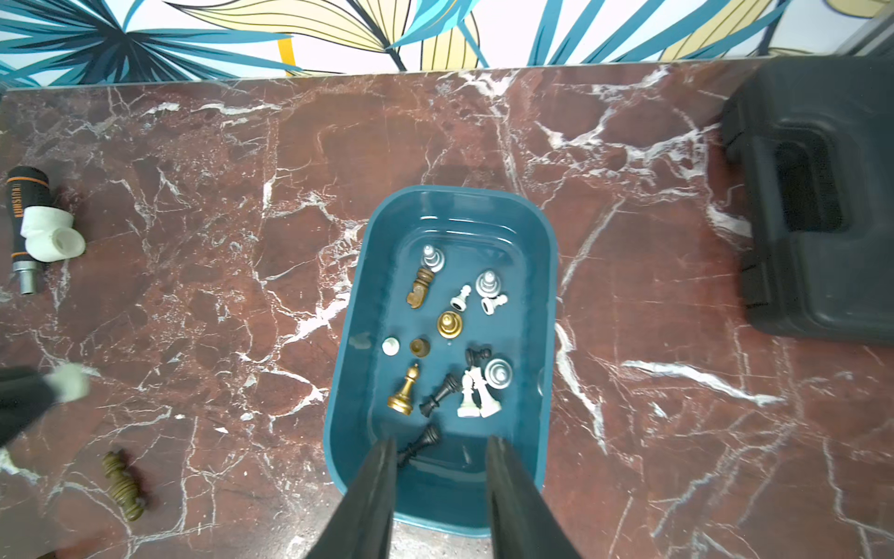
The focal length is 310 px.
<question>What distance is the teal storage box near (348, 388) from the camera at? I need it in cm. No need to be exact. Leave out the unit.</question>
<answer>27</answer>
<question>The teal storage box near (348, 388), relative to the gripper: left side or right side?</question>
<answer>left</answer>
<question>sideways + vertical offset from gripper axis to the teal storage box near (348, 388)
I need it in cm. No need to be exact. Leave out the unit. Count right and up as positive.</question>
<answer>[-8, -11]</answer>
